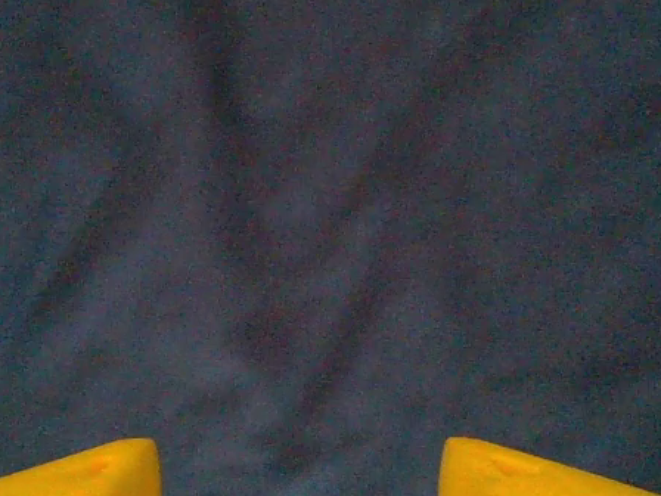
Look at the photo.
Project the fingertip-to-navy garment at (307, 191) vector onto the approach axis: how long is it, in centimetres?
10.3
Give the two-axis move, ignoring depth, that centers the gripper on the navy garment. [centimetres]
right by 0.3, up by 0.9
